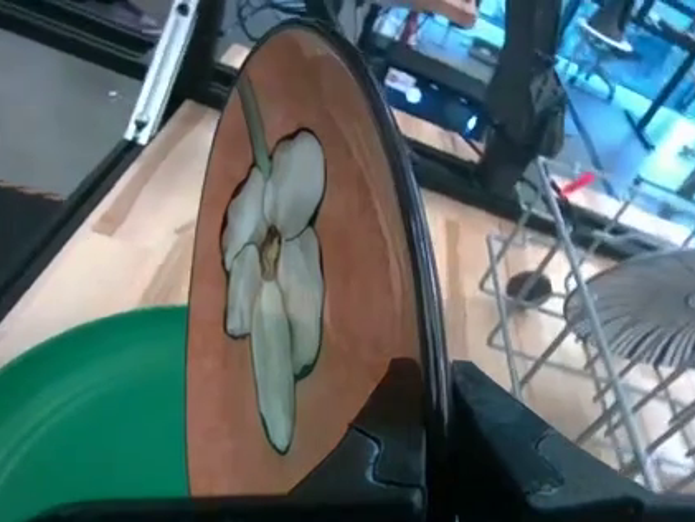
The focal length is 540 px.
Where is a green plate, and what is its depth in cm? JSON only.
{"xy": [66, 431], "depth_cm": 27.3}
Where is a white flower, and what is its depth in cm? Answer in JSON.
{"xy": [271, 253], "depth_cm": 16.1}
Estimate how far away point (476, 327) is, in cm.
49.2
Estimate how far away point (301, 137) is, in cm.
14.5
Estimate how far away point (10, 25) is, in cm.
53.1
